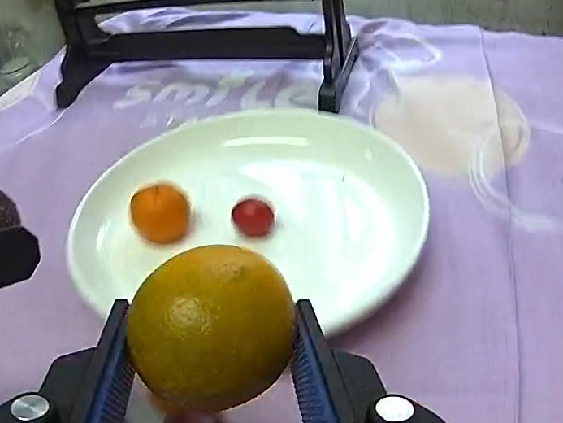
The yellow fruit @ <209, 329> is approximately 3.7 cm in width.
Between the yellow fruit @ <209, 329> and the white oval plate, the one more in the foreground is the yellow fruit.
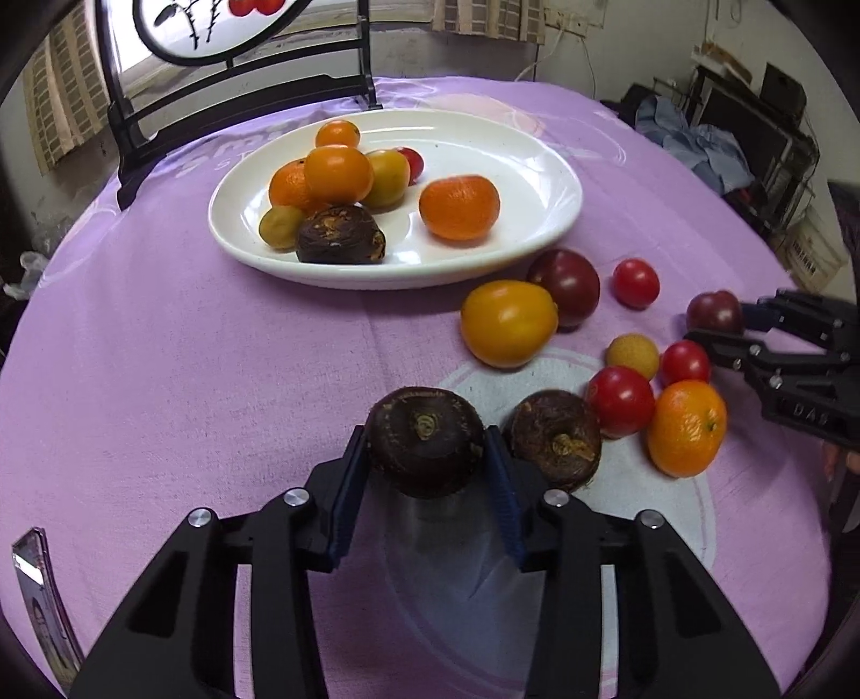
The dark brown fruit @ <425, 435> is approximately 3.9 cm in width.
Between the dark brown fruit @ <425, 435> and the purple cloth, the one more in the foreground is the dark brown fruit.
